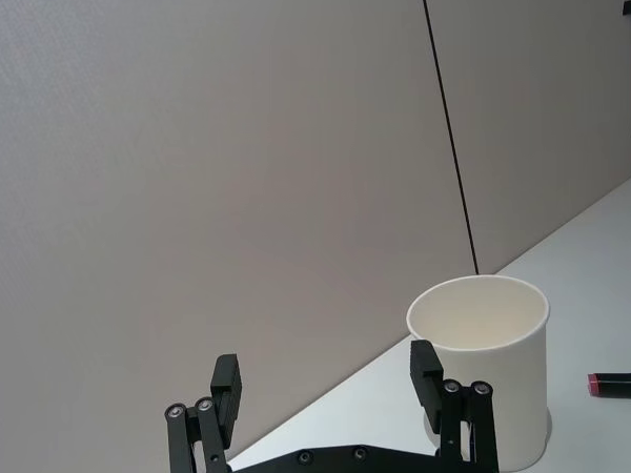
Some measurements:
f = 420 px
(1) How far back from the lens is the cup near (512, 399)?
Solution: 25.3 cm
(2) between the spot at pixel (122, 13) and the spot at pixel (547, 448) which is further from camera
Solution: The spot at pixel (547, 448)
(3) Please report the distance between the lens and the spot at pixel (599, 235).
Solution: 55.8 cm
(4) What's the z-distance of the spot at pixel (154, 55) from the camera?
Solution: 27.9 cm
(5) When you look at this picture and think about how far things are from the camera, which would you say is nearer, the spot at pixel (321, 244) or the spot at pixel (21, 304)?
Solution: The spot at pixel (21, 304)
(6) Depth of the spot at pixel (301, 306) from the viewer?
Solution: 37.3 cm
